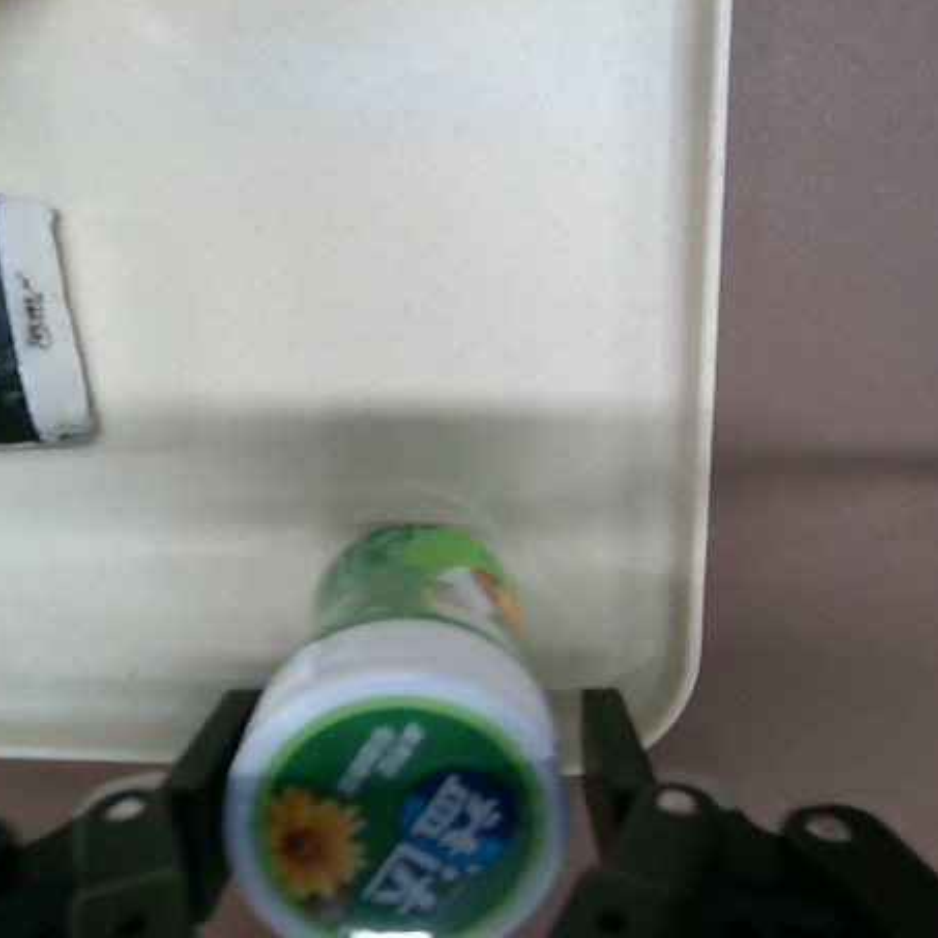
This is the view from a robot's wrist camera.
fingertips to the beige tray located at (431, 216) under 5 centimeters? no
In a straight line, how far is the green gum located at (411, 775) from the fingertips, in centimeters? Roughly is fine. around 4 centimeters
